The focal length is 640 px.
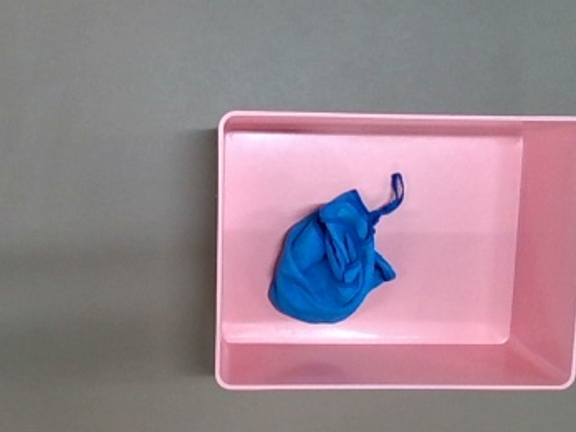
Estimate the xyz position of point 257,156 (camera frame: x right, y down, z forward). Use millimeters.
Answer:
(-32, -59, 638)

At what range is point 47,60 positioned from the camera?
595 mm

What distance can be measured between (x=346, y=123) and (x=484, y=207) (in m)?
0.171

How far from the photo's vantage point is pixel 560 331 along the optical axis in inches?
24.52

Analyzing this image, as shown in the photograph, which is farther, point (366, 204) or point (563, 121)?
point (366, 204)

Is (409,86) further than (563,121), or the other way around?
(409,86)

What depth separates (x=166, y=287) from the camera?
25.07 inches

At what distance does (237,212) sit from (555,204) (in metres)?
0.296

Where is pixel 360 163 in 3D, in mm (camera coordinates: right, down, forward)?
(69, -52, 653)

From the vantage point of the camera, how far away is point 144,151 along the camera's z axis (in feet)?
2.029

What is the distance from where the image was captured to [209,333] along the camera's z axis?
0.648m

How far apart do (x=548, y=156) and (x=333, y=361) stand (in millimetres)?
280

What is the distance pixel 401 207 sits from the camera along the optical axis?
66.4cm

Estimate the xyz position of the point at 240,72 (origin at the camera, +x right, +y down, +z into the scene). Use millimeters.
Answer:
(-47, -140, 623)

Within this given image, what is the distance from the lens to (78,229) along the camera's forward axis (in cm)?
61.7

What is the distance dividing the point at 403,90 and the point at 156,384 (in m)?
0.386

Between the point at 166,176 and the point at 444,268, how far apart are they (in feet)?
0.976

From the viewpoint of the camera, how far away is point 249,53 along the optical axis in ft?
2.041

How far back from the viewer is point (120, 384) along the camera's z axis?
2.105 ft

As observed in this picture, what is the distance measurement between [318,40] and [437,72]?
0.121 m
